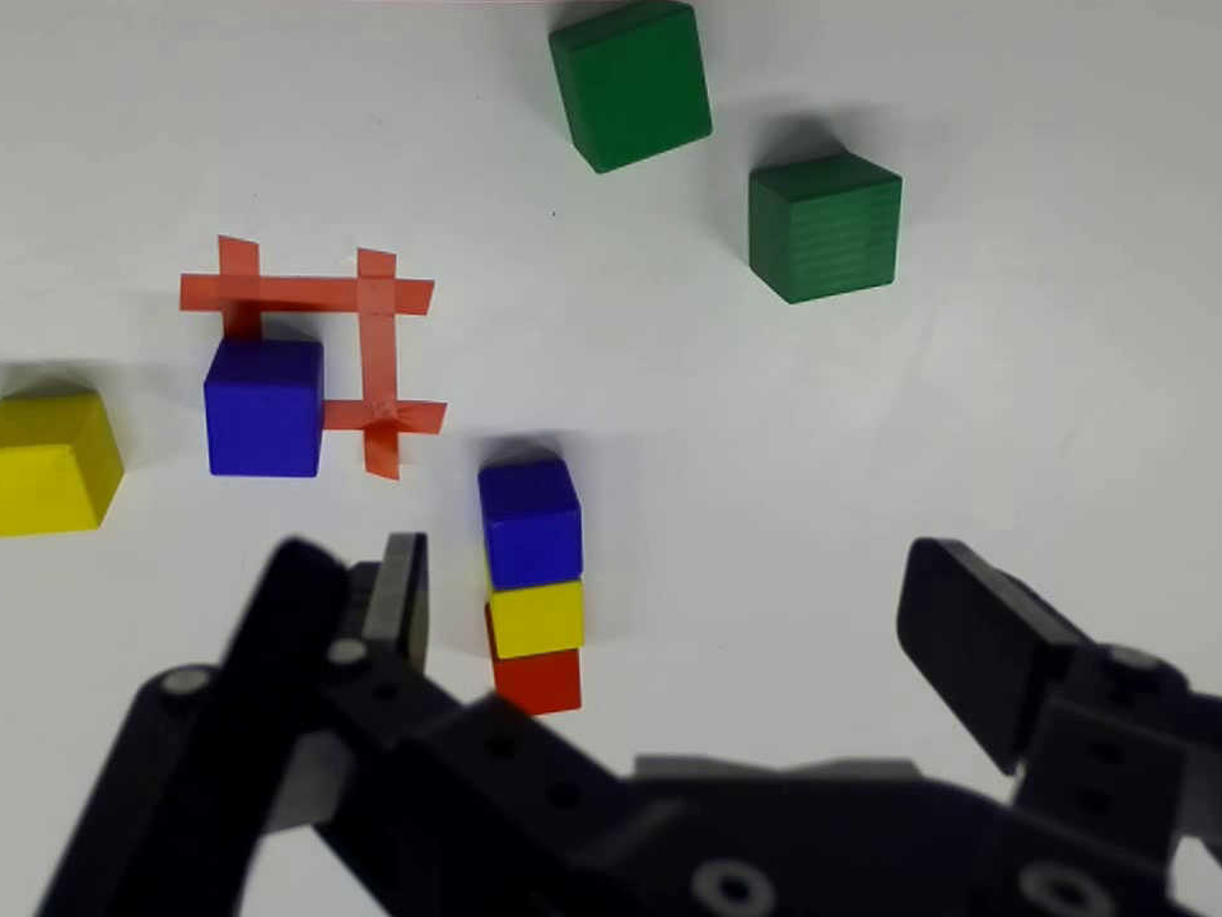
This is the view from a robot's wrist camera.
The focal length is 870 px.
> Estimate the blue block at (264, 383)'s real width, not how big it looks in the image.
5.1 centimeters
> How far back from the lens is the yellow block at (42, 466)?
39.6 centimeters
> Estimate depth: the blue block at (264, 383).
38.8 centimeters
